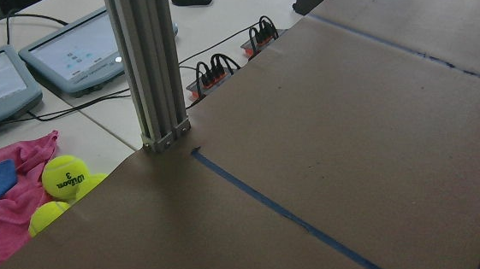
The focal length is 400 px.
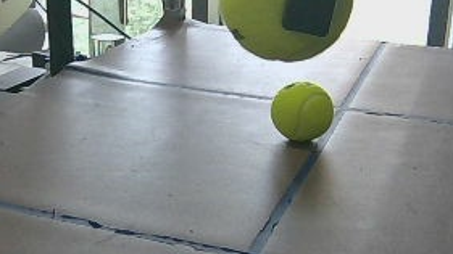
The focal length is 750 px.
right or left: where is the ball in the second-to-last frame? left
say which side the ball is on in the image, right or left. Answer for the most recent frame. right
